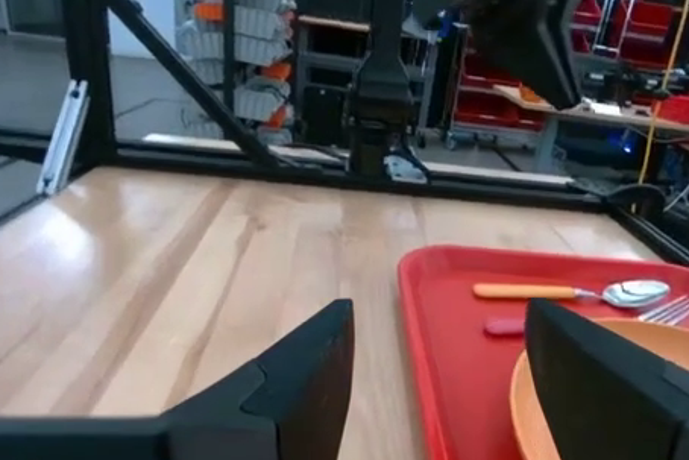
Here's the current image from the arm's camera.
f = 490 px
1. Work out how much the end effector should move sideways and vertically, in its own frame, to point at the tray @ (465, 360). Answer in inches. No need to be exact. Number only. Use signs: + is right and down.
2, 6
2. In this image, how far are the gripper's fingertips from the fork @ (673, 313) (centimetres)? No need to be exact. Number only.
44
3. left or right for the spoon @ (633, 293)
right
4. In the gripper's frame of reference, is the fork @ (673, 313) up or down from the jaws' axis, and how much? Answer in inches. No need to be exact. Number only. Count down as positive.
7
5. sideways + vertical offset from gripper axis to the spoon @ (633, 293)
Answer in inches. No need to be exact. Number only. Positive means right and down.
9, 6
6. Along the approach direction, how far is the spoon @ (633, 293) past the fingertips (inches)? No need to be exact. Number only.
13
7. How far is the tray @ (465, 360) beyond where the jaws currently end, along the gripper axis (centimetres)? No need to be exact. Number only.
21
